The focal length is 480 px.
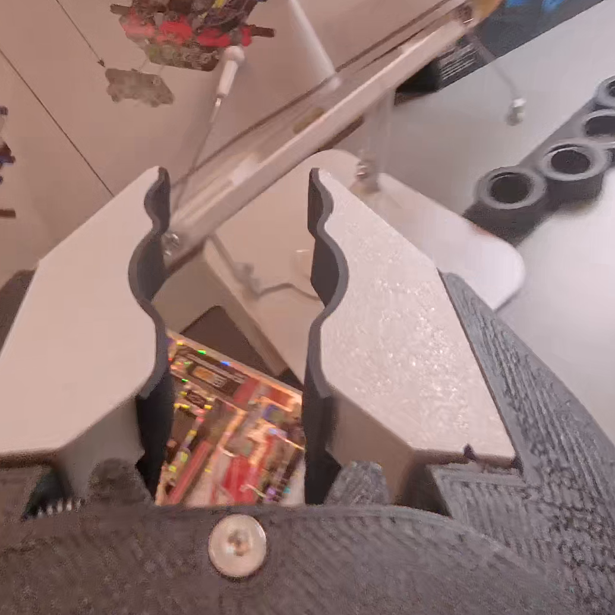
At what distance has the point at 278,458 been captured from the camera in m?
0.327

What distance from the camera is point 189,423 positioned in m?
0.357

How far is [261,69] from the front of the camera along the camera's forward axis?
20.6 cm

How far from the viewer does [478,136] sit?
413 millimetres

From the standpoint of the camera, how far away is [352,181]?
0.422 m

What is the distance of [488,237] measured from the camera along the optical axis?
1.169 ft

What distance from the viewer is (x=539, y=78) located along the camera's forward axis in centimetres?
42.5

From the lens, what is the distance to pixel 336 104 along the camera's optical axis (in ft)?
0.747

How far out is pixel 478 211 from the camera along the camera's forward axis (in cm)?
37.4

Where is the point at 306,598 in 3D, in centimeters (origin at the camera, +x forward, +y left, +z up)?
(5.3, 0.1, -2.7)
